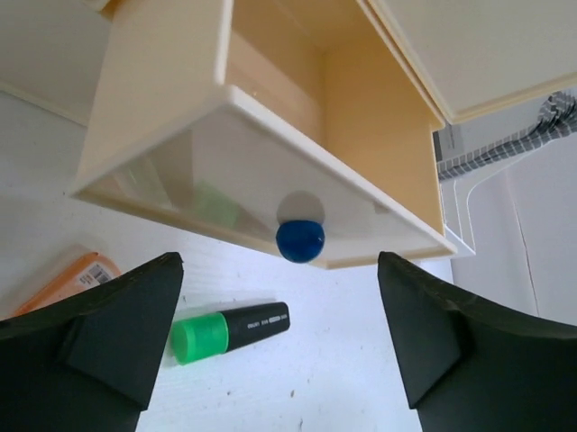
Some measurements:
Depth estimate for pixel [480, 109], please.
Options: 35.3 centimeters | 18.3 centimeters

18.3 centimeters

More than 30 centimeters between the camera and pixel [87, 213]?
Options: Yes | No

No

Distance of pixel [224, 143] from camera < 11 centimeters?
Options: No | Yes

Yes

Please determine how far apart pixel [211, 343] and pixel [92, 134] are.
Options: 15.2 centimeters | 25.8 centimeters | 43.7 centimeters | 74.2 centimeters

15.2 centimeters

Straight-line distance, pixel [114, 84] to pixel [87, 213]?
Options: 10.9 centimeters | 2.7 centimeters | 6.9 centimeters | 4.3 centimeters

10.9 centimeters

